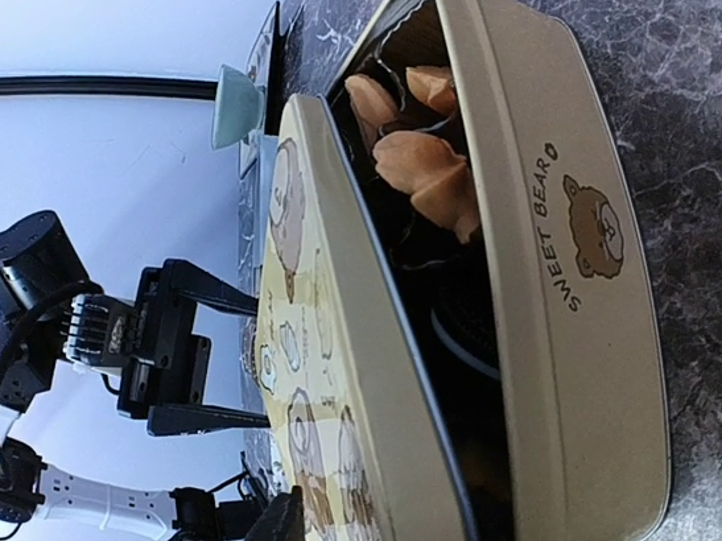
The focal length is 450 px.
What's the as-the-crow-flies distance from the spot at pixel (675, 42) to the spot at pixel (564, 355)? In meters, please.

0.093

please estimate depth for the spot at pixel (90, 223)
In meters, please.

0.749

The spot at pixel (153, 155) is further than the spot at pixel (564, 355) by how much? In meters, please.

0.720

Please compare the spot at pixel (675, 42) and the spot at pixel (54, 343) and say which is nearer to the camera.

spot at pixel (675, 42)

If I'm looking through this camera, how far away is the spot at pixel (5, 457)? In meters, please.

0.390

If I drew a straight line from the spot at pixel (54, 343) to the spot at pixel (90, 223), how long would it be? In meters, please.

0.545

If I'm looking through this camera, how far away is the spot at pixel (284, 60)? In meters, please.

0.526

